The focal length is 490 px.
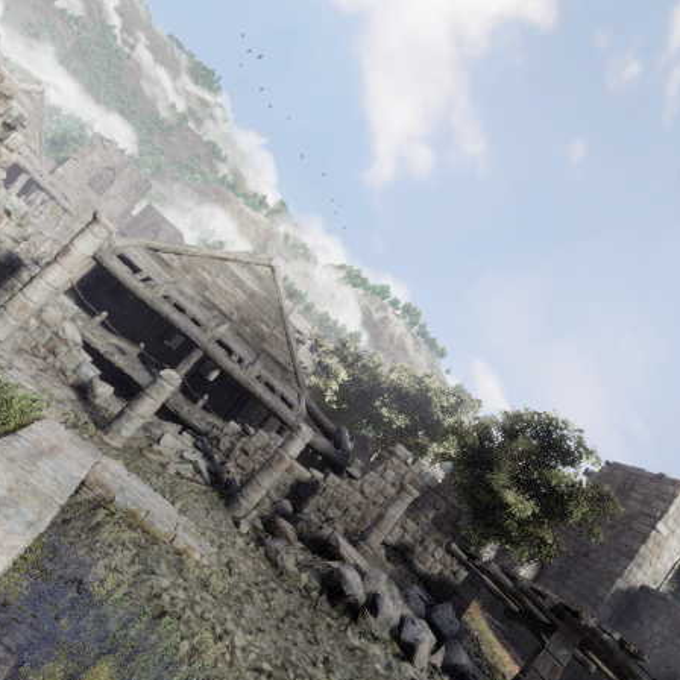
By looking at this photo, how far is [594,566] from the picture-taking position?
20868 millimetres

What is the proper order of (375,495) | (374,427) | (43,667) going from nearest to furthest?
(43,667)
(375,495)
(374,427)

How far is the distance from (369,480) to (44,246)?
31.0m

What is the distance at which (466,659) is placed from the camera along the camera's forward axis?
36.6ft

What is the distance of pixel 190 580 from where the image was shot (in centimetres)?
796

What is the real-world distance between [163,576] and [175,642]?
139cm

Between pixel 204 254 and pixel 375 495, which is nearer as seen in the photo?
pixel 375 495

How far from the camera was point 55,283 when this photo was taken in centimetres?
1097

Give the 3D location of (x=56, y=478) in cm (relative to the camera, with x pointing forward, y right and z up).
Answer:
(706, -421, -208)

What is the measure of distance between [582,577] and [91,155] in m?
48.3

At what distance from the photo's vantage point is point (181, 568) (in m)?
8.11

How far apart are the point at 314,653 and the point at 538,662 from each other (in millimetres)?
5607

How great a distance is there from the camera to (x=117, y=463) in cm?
948

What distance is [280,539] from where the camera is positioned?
1112 centimetres

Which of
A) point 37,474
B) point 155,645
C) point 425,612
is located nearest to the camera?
point 155,645

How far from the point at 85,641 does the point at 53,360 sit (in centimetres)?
978

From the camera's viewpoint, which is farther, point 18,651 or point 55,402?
point 55,402

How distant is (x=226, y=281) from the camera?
62.9ft

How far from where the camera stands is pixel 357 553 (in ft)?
39.7

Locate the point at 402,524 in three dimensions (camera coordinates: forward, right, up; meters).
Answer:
(16.05, 2.10, -6.24)

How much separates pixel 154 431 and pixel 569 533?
20226 mm

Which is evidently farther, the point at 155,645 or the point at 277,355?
the point at 277,355

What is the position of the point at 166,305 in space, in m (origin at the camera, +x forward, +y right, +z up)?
(16.29, -5.85, 1.10)
